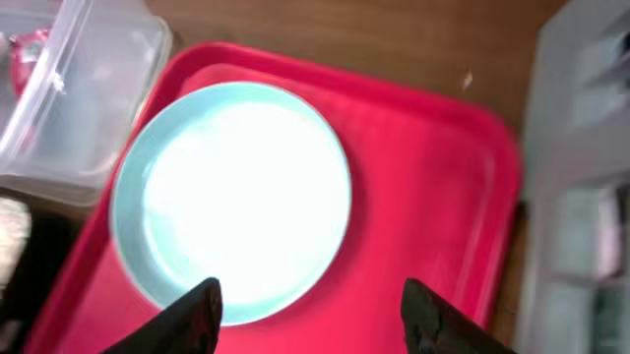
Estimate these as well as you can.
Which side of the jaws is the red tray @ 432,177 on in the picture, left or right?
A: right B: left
A

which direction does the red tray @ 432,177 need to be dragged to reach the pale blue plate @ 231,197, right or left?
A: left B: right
A

